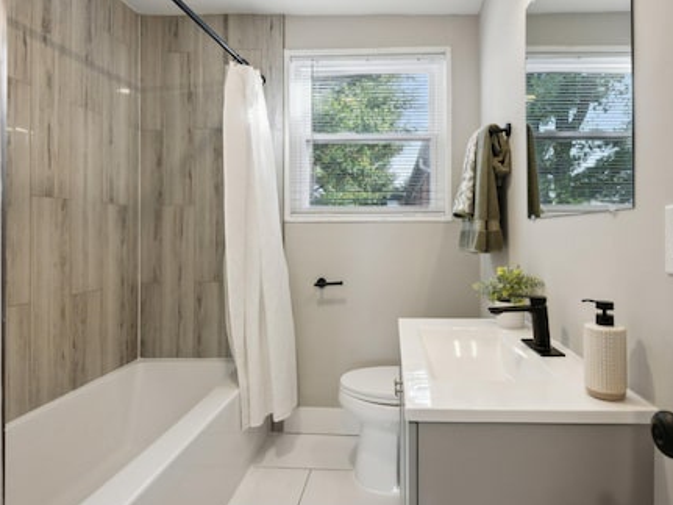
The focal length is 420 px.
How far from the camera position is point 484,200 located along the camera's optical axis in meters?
1.76

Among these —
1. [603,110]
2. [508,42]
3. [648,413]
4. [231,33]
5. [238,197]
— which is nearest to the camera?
[648,413]

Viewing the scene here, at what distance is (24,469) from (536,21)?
2512mm

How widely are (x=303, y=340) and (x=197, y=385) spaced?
622 mm

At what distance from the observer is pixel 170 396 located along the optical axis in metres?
2.48

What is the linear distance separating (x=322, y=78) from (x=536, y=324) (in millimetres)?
1931

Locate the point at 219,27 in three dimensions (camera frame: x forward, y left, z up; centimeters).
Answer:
(251, 68, 134)

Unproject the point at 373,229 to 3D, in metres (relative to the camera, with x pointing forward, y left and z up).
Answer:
(2.46, -0.23, 0.14)

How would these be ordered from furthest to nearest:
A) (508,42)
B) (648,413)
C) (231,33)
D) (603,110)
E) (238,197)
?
(231,33) → (238,197) → (508,42) → (603,110) → (648,413)

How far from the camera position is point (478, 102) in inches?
91.8

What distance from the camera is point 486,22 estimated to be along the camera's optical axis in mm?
2104

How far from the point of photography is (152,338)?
261 cm

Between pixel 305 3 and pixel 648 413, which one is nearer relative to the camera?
pixel 648 413

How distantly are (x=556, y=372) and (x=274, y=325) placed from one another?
146 cm

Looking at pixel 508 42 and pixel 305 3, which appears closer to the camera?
pixel 508 42

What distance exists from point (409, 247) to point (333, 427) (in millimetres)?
1134

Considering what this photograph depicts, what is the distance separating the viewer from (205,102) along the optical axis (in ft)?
8.25

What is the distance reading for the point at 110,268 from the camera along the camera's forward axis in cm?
236

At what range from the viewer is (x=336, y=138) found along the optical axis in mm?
2502

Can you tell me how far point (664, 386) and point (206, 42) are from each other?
2.67m

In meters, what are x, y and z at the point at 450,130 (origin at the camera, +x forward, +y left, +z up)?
(2.38, -0.68, 0.72)

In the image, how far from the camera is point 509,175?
68.9 inches

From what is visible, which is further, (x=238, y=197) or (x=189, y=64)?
(x=189, y=64)
